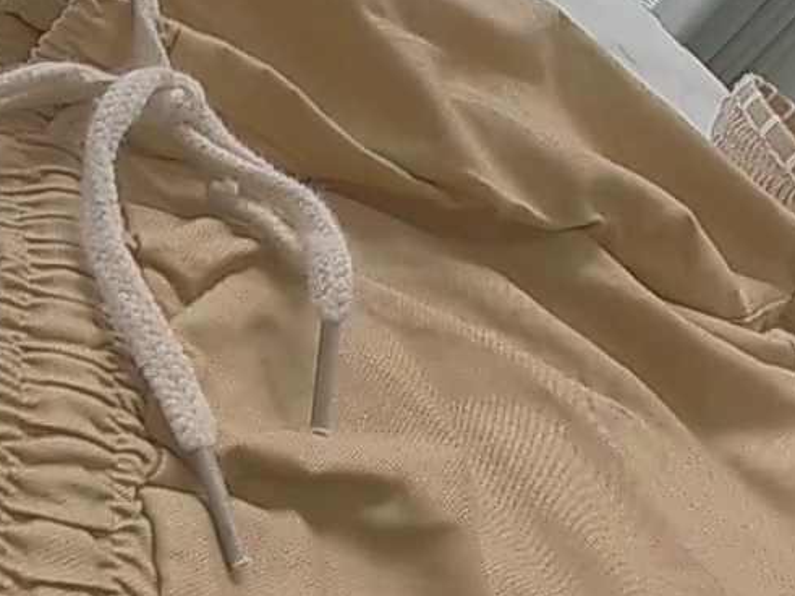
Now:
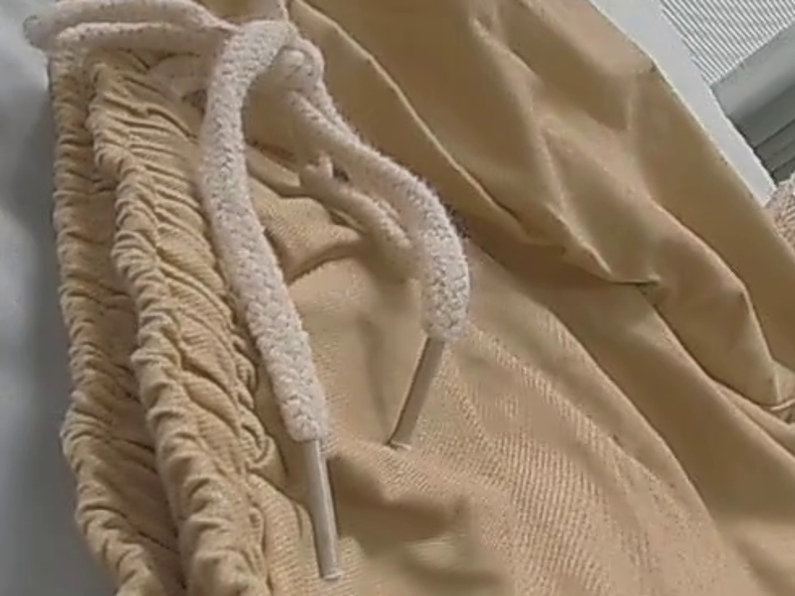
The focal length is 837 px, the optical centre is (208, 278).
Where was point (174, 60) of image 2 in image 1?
[70, 111]
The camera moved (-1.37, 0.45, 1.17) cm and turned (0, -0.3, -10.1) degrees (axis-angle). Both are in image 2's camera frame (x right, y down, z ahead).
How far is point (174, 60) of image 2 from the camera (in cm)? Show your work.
Same point in image 1: (70, 111)
Lens distortion: small
With the camera's turn undone = (70, 111) rotated by (0, 0.3, 10.1) degrees = (106, 90)
Parallax in x = 106 - 174 = -68 px
Pixels from centre = 106 - 208 = -102 px
Depth = (focal length · move right - pixels from centre · move ahead) / parallax = (837 · (-1.37) - (-102) · 1.17) / (-68) = (-1146.69 - (-119.34)) / (-68) = -1027.35 / (-68) = 15.1 cm
